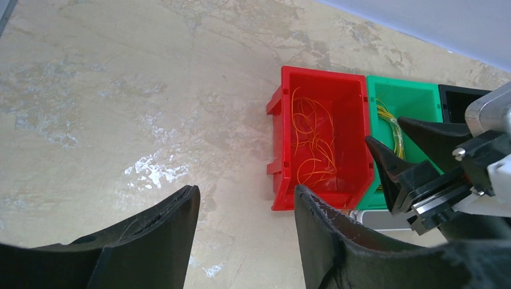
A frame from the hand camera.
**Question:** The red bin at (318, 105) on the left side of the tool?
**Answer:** No.

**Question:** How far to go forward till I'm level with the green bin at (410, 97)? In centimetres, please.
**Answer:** Something like 24.4 cm.

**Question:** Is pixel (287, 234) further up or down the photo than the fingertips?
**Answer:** In the photo, pixel (287, 234) appears further down.

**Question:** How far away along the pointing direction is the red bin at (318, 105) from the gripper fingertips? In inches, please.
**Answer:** 9.5 in more.

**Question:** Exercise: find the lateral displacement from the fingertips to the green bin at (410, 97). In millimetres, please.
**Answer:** My estimate is 243 mm right.

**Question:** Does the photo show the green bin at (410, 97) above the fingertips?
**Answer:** Yes.

